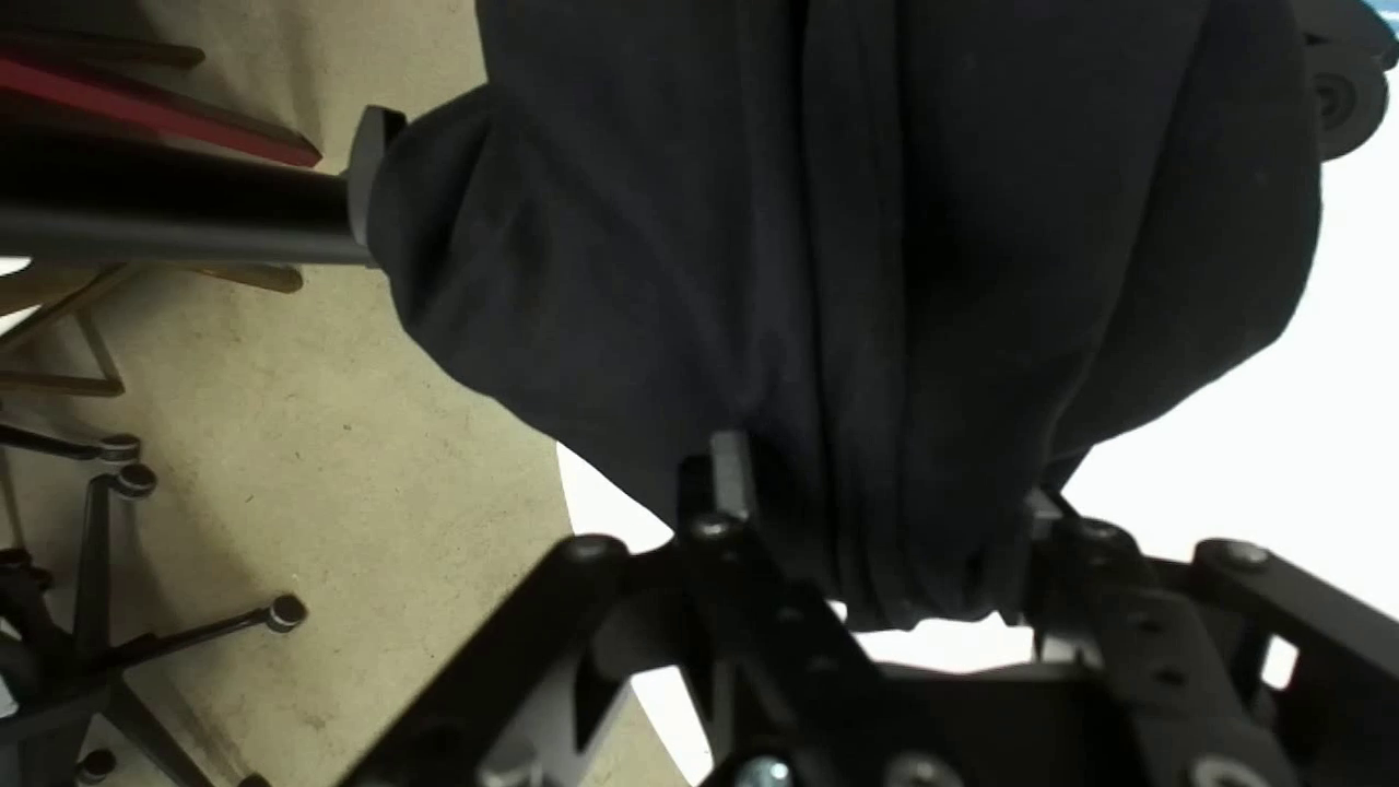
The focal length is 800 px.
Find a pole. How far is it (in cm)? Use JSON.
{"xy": [187, 209], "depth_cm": 19.2}
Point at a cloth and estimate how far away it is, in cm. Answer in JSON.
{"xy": [874, 273], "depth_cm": 12.9}
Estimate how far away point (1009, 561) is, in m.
0.14
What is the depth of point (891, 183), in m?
0.13
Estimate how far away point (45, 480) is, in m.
1.60
